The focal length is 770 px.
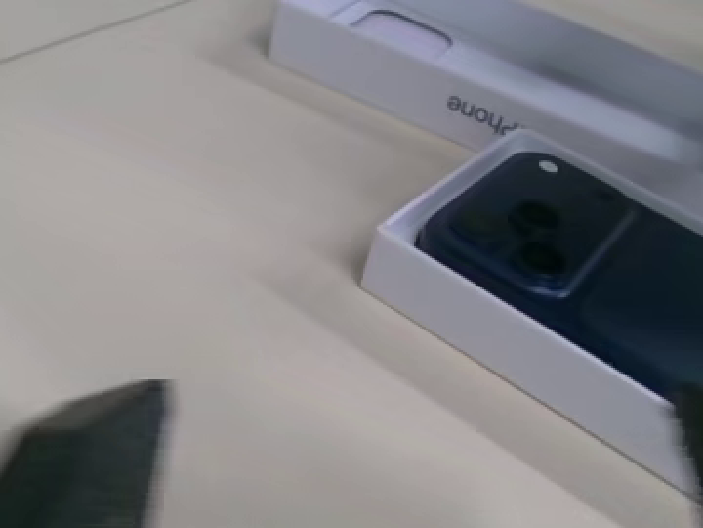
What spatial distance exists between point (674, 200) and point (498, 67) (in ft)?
0.357

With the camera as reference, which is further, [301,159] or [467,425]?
[301,159]

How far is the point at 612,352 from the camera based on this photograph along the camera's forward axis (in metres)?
0.183

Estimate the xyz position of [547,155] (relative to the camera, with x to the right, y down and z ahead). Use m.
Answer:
(0.062, -0.034, 0.248)

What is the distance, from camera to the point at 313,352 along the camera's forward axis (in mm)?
187

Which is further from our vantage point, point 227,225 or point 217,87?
point 217,87

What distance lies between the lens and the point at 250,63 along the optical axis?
0.297 m

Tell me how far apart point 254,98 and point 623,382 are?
0.163 metres

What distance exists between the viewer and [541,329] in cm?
18.4

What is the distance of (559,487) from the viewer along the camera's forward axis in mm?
171

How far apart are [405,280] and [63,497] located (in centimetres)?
14.0

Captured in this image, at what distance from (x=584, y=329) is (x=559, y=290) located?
0.045ft

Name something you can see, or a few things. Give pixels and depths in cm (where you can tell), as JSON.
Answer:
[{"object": "phone", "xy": [666, 308]}, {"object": "lid", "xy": [508, 71], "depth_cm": 34.0}]

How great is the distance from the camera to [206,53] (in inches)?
11.56

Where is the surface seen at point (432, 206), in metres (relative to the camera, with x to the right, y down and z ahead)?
(0.023, -0.016, 0.225)

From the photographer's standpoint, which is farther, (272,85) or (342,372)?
(272,85)

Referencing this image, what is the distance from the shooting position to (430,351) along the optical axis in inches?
7.79

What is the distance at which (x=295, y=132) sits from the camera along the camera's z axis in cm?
26.6
